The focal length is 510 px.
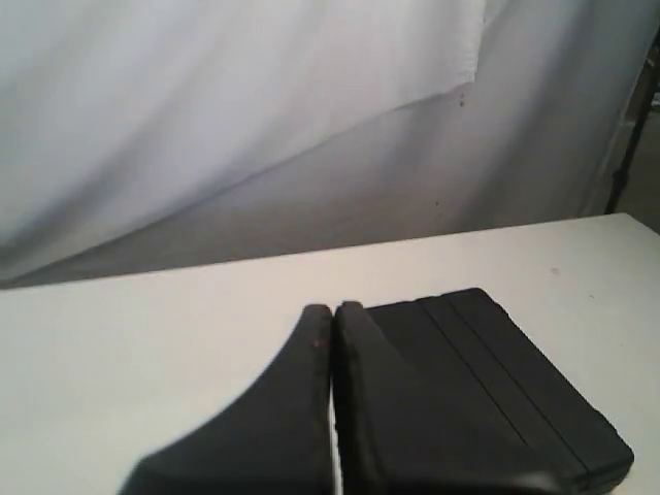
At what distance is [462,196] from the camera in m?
1.26

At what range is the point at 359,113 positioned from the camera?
3.337 feet

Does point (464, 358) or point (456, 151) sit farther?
point (456, 151)

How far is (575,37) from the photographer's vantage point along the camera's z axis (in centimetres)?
114.1

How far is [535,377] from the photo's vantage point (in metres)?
0.56

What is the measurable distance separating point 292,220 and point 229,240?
0.14m

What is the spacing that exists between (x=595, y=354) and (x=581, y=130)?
809 mm

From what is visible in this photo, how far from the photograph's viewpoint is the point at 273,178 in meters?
1.02

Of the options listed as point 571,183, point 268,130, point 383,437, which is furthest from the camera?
point 571,183

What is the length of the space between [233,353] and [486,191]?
876mm

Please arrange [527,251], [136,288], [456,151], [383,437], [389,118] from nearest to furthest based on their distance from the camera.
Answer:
[383,437] < [136,288] < [527,251] < [389,118] < [456,151]

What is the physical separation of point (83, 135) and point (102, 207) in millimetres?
140

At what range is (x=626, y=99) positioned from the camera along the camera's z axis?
1308 millimetres

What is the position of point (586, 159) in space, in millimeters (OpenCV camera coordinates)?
(691, -175, 1373)

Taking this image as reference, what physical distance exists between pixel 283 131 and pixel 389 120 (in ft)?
0.76

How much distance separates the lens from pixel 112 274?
1.02 meters

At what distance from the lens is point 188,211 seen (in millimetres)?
994

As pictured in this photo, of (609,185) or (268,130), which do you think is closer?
(268,130)

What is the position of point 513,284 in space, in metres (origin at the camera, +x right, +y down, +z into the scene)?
(0.285, 0.092, 0.787)

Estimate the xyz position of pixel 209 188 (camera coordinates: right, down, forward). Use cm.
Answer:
(-22.9, -7.0, 98.0)

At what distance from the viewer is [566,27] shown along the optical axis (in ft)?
3.67

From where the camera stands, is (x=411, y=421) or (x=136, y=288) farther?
(x=136, y=288)

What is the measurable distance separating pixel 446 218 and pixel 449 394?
2.639 feet
